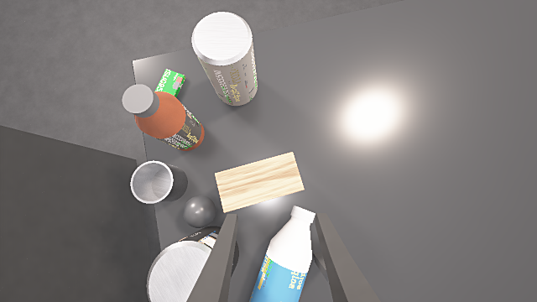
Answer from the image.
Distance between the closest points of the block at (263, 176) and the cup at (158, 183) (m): 0.061 m
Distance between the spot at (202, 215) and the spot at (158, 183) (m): 0.094 m
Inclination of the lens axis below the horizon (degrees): 79 degrees
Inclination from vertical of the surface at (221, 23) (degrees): 90 degrees
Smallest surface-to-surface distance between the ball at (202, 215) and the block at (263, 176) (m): 0.024 m
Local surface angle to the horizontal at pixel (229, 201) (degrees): 0 degrees
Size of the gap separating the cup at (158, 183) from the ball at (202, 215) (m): 0.018 m
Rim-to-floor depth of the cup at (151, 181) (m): 0.047 m
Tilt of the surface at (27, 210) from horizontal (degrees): 90 degrees
